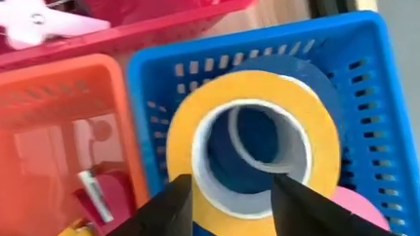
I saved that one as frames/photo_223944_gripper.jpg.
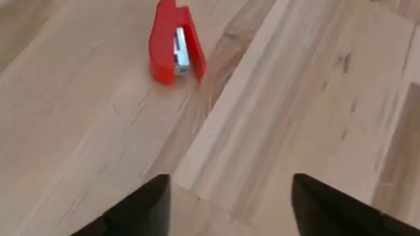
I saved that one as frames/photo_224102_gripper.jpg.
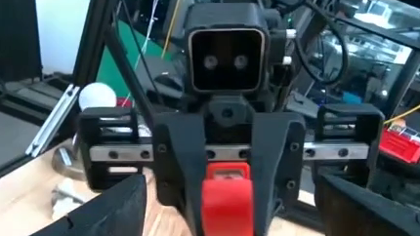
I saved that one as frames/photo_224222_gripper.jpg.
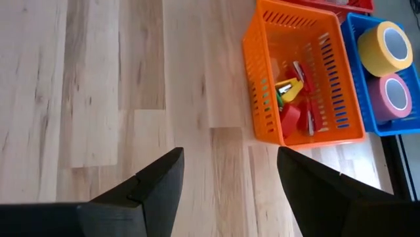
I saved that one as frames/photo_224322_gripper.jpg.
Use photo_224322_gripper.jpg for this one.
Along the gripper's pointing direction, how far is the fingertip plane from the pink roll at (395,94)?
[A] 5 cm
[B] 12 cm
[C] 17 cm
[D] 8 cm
C
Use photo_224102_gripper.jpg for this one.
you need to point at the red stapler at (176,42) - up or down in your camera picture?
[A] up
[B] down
A
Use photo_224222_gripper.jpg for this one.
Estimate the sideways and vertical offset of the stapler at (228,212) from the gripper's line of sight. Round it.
left 0 cm, then down 1 cm
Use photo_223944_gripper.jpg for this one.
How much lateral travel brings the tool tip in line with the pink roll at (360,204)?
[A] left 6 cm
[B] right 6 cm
B
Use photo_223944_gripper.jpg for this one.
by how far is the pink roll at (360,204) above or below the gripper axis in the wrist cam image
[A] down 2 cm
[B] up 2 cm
A
